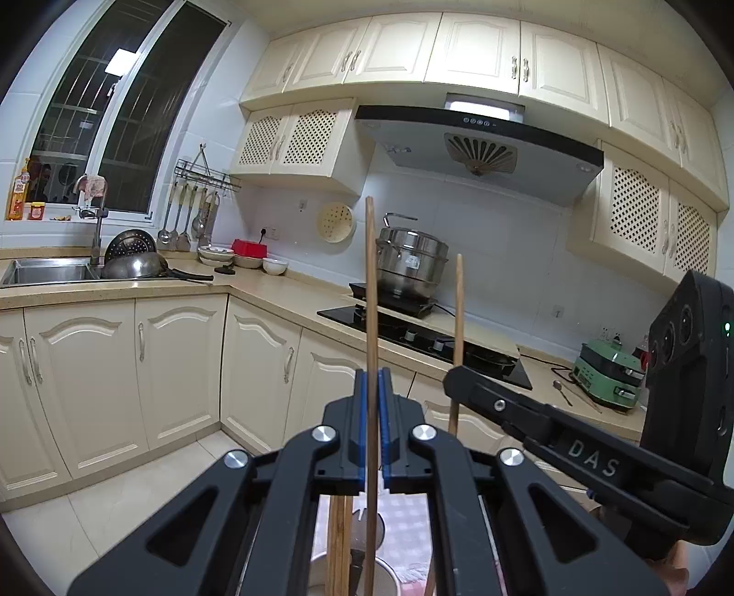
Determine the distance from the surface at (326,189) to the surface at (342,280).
508 millimeters.
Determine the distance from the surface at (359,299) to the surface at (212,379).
782 millimeters.
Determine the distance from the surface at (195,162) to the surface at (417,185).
1227 millimeters.
